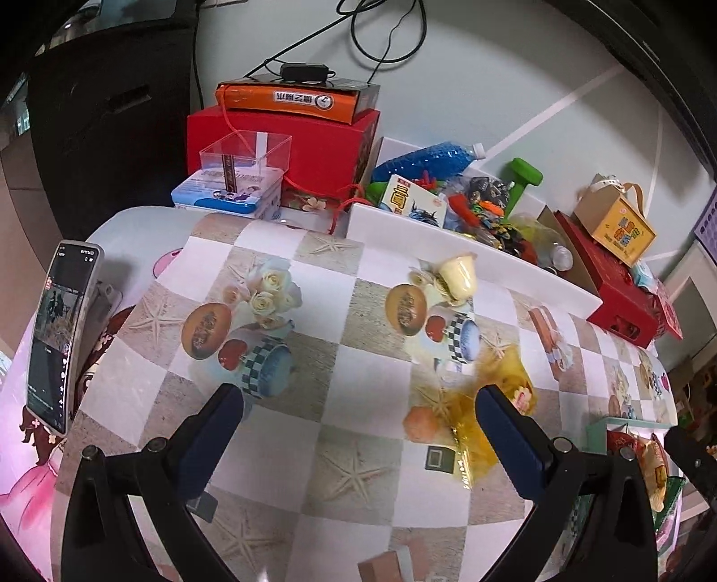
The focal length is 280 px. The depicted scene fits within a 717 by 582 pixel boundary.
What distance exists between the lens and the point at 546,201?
49.7 cm

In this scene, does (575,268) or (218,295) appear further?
(575,268)

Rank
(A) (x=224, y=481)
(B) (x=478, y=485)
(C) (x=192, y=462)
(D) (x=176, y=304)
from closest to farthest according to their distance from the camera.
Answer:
(C) (x=192, y=462)
(A) (x=224, y=481)
(B) (x=478, y=485)
(D) (x=176, y=304)

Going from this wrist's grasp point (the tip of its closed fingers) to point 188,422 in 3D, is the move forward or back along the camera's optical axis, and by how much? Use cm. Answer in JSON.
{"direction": "back", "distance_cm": 5.7}

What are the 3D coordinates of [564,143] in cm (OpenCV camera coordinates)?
(44.3, -35.3, 38.3)

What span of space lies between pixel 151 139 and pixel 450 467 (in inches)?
22.06

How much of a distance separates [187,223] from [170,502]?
31.9cm

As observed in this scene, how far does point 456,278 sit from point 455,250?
66mm

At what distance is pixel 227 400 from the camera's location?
93mm

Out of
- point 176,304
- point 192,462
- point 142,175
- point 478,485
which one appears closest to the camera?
point 192,462

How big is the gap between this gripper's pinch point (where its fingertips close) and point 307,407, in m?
0.07

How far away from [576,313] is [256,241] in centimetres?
45.0

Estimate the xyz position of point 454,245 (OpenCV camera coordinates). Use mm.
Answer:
(111, -72, 296)

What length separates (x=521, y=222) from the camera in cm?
51.0

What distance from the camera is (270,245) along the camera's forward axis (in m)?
0.25

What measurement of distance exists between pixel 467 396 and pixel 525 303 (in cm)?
15.9

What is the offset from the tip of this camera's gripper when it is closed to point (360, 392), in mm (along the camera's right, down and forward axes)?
(3, 29, 69)

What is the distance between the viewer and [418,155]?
1.471ft

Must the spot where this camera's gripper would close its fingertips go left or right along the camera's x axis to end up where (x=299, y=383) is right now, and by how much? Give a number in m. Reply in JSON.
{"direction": "left", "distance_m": 0.042}

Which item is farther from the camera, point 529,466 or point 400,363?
point 400,363

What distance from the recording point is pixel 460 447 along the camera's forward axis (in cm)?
18.0

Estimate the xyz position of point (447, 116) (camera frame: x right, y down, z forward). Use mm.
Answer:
(178, -380, 430)

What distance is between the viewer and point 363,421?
186 millimetres

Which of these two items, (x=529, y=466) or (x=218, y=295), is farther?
(x=218, y=295)

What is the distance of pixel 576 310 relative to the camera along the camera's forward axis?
0.32 metres

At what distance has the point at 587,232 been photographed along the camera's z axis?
46.6cm

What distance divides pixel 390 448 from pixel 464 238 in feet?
0.77
